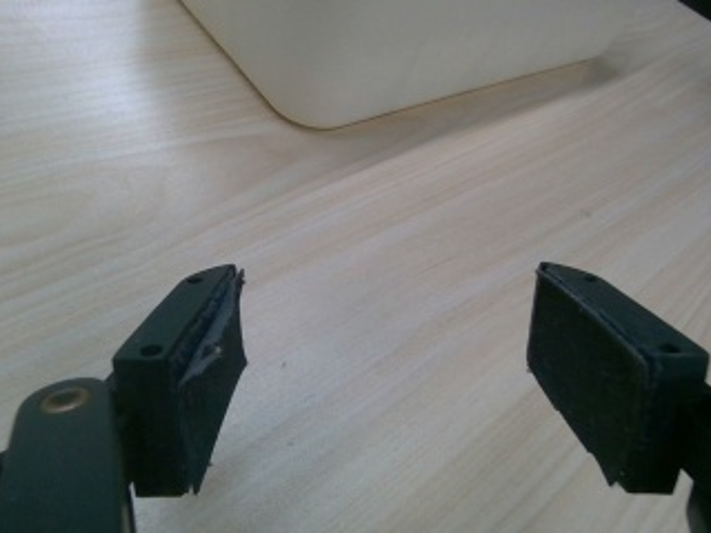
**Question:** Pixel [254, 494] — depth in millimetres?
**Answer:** 132 millimeters

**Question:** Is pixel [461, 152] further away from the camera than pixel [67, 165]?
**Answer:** yes

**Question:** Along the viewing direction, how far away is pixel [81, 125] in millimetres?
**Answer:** 190 millimeters

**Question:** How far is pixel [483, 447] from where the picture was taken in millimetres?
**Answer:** 159 millimeters

